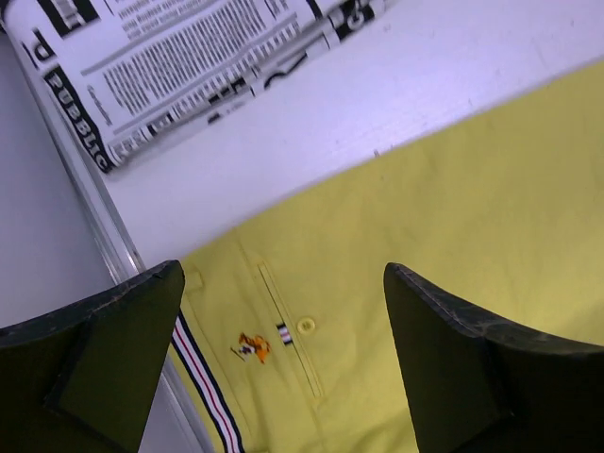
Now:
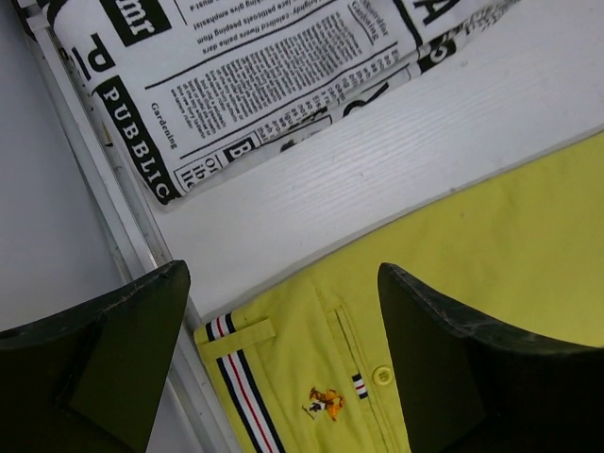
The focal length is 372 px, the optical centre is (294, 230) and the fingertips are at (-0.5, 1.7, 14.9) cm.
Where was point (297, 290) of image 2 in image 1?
[223, 247]
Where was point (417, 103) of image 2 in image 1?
[339, 71]
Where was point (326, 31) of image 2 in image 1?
[236, 9]
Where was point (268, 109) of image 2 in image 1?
[185, 86]
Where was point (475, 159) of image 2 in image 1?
[398, 123]
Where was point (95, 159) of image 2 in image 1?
[62, 137]
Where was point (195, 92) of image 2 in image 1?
[123, 74]
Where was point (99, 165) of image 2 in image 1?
[65, 142]
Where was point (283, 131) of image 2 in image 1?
[200, 105]
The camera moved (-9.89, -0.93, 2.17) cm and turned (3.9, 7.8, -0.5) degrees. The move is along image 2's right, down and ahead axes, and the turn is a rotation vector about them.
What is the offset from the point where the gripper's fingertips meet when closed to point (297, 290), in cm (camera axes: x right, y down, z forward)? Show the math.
Same point in image 1: (223, 247)
Lens distortion: small
Corrected for the turn = (223, 247) rotated by (-3.9, -7.8, 0.5) degrees = (168, 273)
Disparity in x = 168 − 297 = -129 px
Pixels from centre = 168 − 294 = -126 px
Depth = (focal length × move right − pixels from centre × move ahead) / disparity = (372 × (-9.89) − (-126) × 2.17) / (-129) = (-3679.08 − (-273.42)) / (-129) = -3405.66 / (-129) = 26.4 cm
Right of the camera = (x − centre x) × depth / focal length = (297 − 294) × 26.4 / 372 = 0.2 cm
Down from the camera = (y − centre y) × depth / focal length = (290 − 230) × 26.4 / 372 = 4.3 cm
From the fingertips = (right, down, depth) − fingertips = (0.2, 4.3, 26.4) − (-0.5, 1.7, 14.9) = (0.7, 2.6, 11.5) cm
Between the fingers? no
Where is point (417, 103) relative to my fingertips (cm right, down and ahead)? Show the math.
Same point in image 1: (339, 71)
Lens distortion: small
Corrected for the turn = (339, 71) rotated by (-3.9, -7.8, 0.5) degrees = (289, 101)
Disparity in x = 289 − 417 = -128 px
Pixels from centre = 289 − 294 = -5 px
Depth = (focal length × move right − pixels from centre × move ahead) / disparity = (372 × (-9.89) − (-5) × 2.17) / (-128) = (-3679.08 − (-10.85)) / (-128) = -3668.23 / (-128) = 28.7 cm
Right of the camera ≈ 9.6 cm
Down from the camera ≈ -9.9 cm
From the fingertips = (right, down, depth) − fingertips = (9.6, -9.9, 28.7) − (-0.5, 1.7, 14.9) = (10.1, -11.6, 13.8) cm
Between the fingers? no
